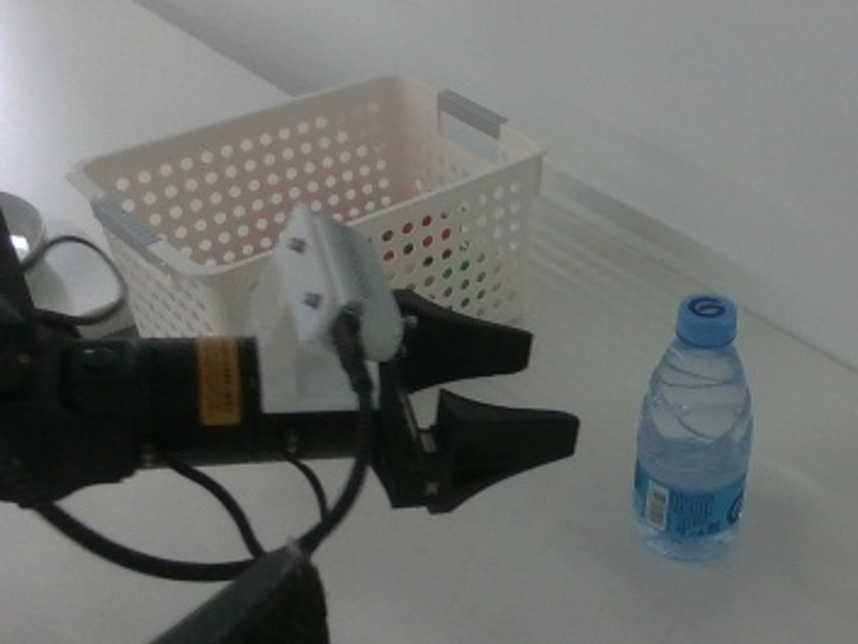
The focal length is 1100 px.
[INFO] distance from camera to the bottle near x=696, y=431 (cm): 58
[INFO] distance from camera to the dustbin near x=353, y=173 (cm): 87
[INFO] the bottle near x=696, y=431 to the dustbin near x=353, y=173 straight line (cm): 42
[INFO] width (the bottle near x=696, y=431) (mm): 62
